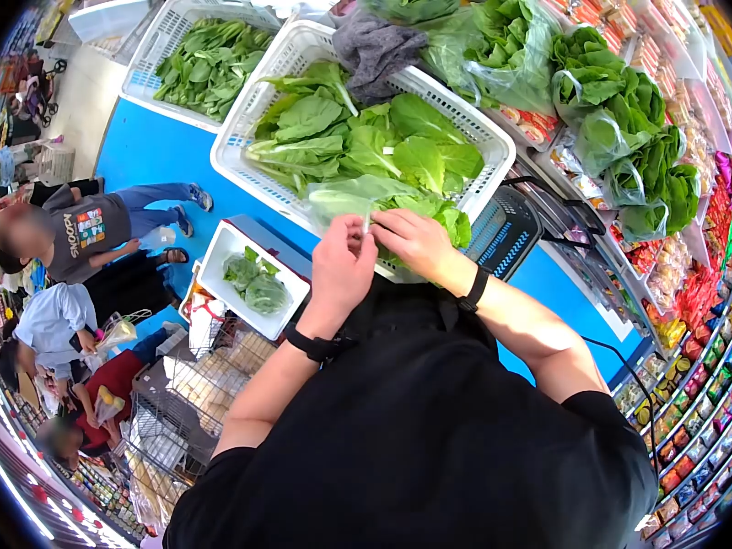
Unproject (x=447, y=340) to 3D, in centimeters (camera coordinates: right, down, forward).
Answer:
(12.4, 10.1, 40.9)

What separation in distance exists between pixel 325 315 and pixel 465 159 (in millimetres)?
542

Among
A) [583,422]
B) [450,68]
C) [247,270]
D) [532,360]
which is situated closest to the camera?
[583,422]

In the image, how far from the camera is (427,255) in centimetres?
40.8

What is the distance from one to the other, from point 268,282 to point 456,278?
123.6 centimetres

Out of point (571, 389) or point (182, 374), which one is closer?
point (571, 389)

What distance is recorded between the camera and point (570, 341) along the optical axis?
331mm

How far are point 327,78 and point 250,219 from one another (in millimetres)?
1024

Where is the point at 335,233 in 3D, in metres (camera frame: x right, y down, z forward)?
(-0.041, -0.055, 0.376)

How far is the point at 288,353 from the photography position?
15.46 inches

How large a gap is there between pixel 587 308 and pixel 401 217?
2101mm

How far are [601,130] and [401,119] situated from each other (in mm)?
484

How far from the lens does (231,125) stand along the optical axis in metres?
0.547

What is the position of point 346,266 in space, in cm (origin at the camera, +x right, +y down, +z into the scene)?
(-2.7, -1.1, 37.8)

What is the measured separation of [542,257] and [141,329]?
124.61 inches

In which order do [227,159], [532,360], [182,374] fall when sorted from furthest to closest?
1. [182,374]
2. [227,159]
3. [532,360]

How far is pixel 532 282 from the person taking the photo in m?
1.724

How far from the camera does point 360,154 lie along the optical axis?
641mm

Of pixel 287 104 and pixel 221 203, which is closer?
pixel 287 104

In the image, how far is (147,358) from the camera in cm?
168.7

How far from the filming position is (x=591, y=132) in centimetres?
36.7

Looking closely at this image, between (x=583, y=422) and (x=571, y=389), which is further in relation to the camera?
(x=571, y=389)

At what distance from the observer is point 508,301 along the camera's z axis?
1.301 ft
